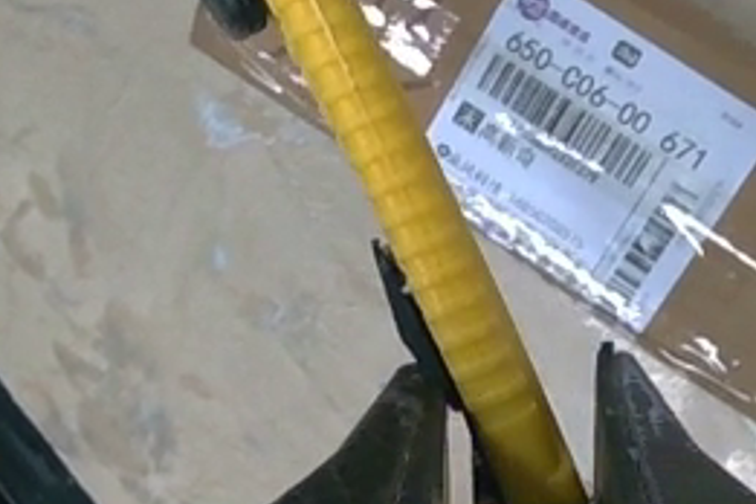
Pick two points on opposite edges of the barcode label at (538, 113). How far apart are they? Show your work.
Real size ≈ 4.8 cm
Edges: (481, 77), (641, 177)
Size in pixels = sqrt((641 - 481)^2 + (177 - 77)^2) = 189 px
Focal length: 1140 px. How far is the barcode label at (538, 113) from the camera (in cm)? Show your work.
Distance from the camera = focal length * real size / size in pixels = 1140 * 4.8 / 189 = 29.0 cm
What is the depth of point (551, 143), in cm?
29.0
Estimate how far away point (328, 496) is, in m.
0.094
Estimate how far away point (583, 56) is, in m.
0.284
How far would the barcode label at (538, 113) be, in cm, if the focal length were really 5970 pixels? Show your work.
Distance from the camera = focal length * real size / size in pixels = 5970 * 4.8 / 189 = 151.6 cm
